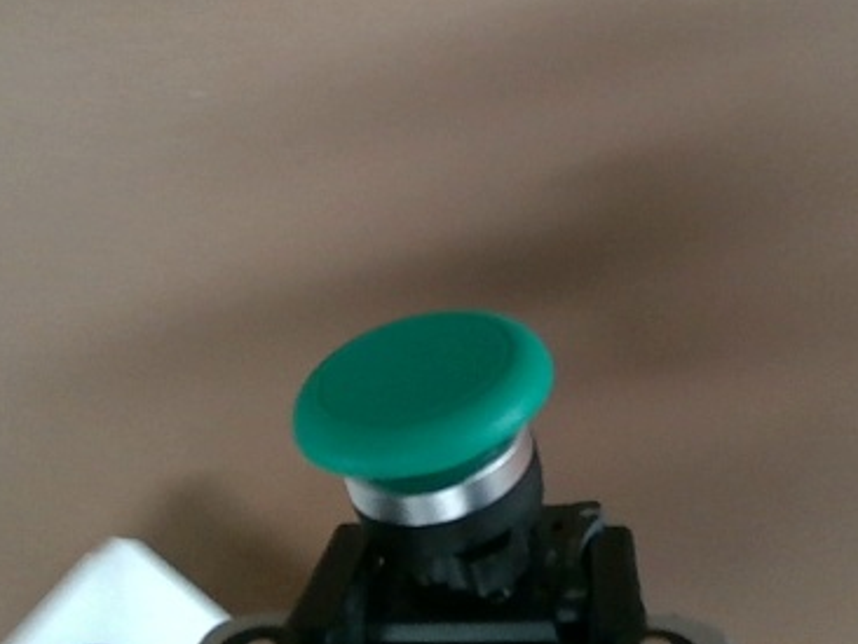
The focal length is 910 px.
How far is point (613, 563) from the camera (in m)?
0.142
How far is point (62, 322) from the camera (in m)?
0.391
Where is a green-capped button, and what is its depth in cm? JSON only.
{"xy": [425, 399], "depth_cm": 12.9}
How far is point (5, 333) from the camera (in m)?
0.396
